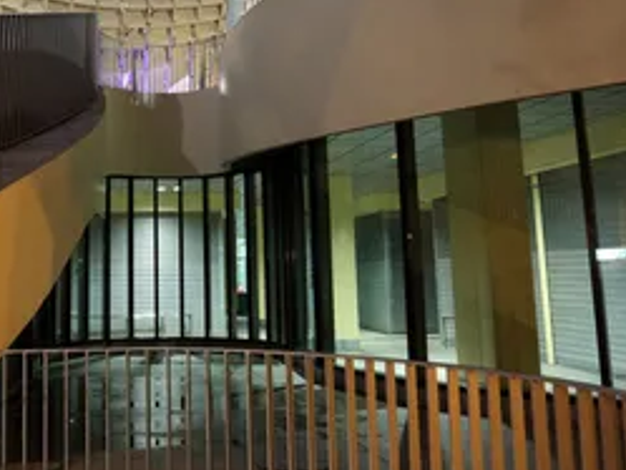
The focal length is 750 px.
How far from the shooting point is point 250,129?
11.3 m

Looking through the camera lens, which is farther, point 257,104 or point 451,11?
point 257,104

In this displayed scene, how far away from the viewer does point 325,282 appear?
10.8m

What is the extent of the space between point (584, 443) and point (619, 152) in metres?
4.40

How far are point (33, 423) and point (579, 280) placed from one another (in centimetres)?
614

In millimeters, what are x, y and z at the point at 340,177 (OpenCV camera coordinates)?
(332, -812, 10475)

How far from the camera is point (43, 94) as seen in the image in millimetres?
9634

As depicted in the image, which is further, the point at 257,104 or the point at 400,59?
the point at 257,104

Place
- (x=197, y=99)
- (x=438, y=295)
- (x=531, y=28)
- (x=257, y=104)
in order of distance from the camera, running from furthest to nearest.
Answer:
(x=197, y=99) > (x=257, y=104) > (x=438, y=295) > (x=531, y=28)

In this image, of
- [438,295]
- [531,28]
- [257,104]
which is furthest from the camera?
[257,104]

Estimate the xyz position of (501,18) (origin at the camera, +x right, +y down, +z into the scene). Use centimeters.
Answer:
(181, -214, 762)

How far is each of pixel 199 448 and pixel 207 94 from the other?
7.96 meters

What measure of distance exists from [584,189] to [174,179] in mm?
8831

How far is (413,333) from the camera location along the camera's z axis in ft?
30.7

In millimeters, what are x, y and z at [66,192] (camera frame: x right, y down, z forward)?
(-2739, -462, 8027)

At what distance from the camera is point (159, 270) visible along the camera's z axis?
15.5m

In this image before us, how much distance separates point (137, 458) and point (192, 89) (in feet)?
30.3

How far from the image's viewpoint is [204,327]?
1547 cm

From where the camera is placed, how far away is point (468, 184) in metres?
8.93

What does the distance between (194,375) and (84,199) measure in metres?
3.84

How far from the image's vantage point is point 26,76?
29.7ft

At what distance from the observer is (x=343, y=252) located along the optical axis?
10.7 meters

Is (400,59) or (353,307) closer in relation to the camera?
(400,59)
